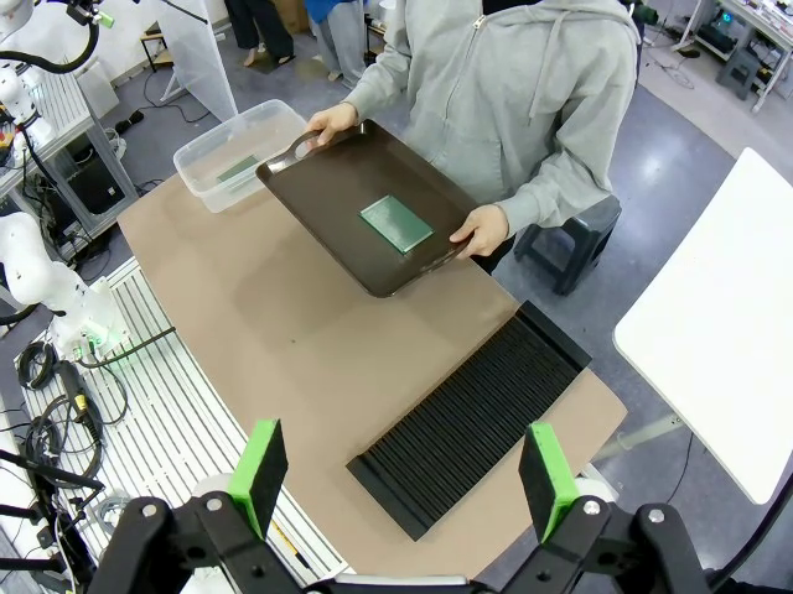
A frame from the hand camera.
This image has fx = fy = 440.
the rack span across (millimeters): 178
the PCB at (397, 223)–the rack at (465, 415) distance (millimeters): 370
